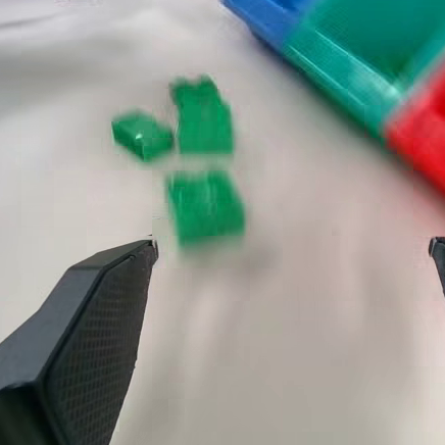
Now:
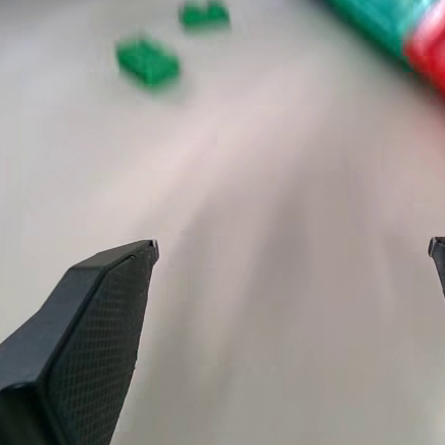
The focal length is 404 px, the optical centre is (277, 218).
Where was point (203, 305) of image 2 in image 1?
[203, 364]
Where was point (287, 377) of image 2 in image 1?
[287, 434]
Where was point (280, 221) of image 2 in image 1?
[272, 281]
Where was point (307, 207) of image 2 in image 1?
[298, 266]
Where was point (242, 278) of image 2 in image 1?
[239, 336]
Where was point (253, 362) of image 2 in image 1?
[254, 421]
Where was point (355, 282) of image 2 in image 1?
[346, 338]
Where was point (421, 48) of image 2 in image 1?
[396, 123]
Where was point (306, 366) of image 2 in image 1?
[305, 423]
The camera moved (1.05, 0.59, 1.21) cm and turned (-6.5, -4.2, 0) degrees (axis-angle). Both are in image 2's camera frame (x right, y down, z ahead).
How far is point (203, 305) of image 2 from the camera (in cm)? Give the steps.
Match in image 1: (203, 364)
Lens distortion: small
With the camera's turn undone = (203, 364) rotated by (6.5, 4.2, 0) degrees = (235, 313)
Shift in x = 235 - 203 = 32 px
Pixels from centre = 235 - 277 = -42 px
Depth = (focal length * move right - pixels from centre * move ahead) / shift = (404 * 1.05 - (-42) * 1.21) / 32 = (424.2 - (-50.82)) / 32 = 475.02 / 32 = 14.8 cm
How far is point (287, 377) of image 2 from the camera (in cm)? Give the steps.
Match in image 1: (287, 434)
Lens distortion: small
With the camera's turn undone = (287, 434) rotated by (6.5, 4.2, 0) degrees = (315, 379)
Shift in x = 315 - 287 = 28 px
Pixels from centre = 315 - 277 = 38 px
Depth = (focal length * move right - pixels from centre * move ahead) / shift = (404 * 1.05 - 38 * 1.21) / 28 = (424.2 - 45.98) / 28 = 378.22 / 28 = 13.5 cm
